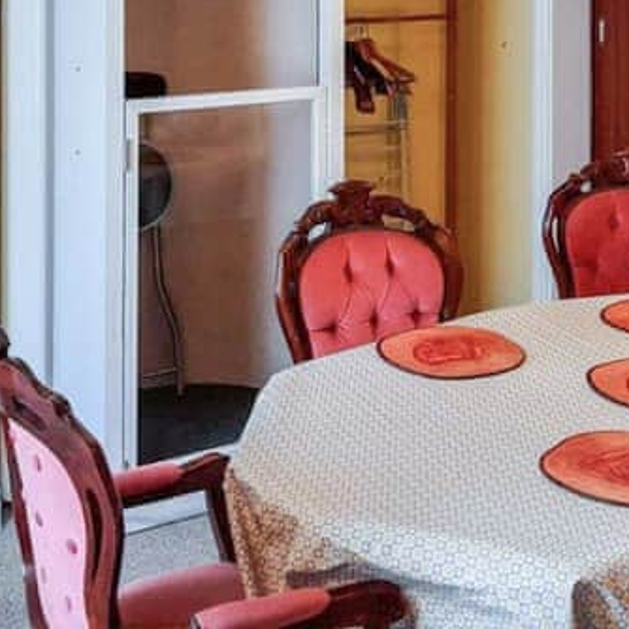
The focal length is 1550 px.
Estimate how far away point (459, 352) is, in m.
3.12
